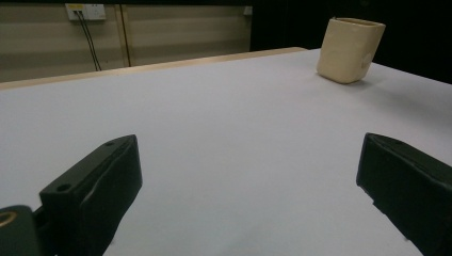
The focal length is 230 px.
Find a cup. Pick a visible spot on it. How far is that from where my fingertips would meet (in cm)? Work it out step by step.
Where the fingertips would meet: pixel (246, 143), depth ≈ 11.4 cm
Cup: pixel (350, 49), depth ≈ 41.9 cm
Ahead = object depth - fingertip depth = 41.9 - 11.4 = 30.5 cm
Right of the fingertips ≈ 21.6 cm
Down from the fingertips ≈ -15.1 cm
Distance = √(ahead² + right² + down²) = √(30.5² + 21.6² + (-15.1)²) = 40.3 cm
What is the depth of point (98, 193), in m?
0.063
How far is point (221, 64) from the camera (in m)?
0.508
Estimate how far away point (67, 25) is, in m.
1.189
